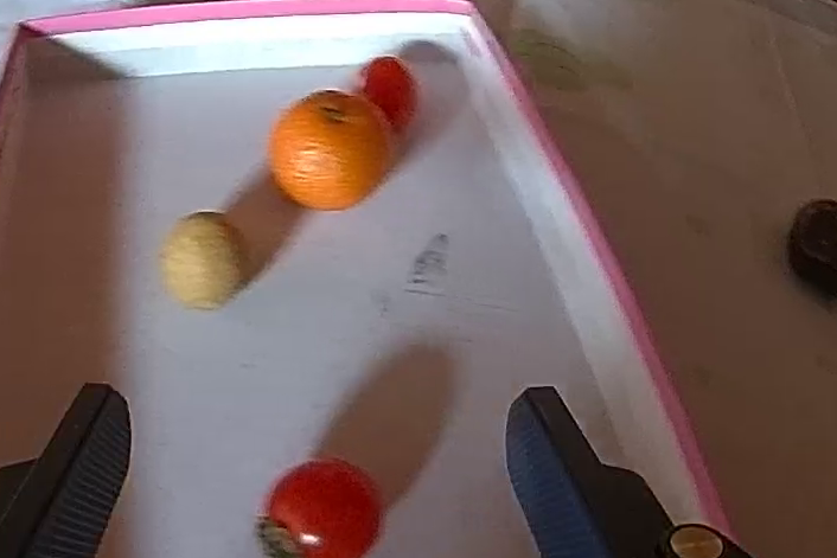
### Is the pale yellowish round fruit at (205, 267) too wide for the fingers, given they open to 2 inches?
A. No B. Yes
A

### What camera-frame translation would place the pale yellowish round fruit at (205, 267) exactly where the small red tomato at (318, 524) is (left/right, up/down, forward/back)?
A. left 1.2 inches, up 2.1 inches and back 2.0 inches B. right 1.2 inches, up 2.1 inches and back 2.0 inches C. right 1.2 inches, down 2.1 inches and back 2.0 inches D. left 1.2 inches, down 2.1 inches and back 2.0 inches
C

